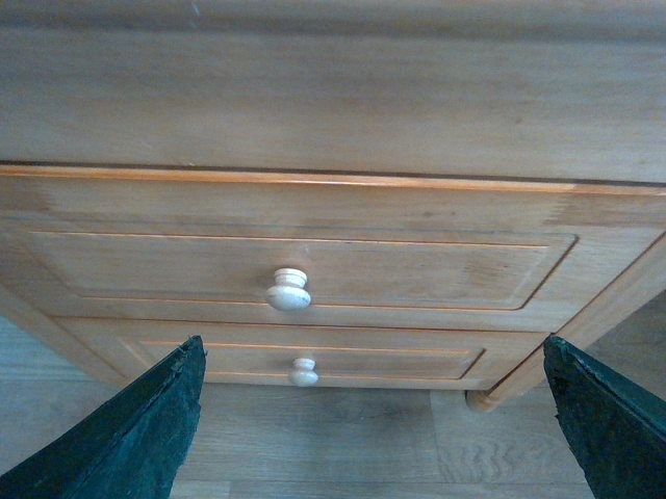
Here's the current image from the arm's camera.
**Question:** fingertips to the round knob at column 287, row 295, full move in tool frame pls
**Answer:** 32 mm to the left / 58 mm down / 101 mm forward

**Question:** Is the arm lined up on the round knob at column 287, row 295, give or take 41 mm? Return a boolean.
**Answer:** false

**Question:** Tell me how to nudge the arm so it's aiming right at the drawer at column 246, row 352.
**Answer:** 82 mm to the left / 175 mm down

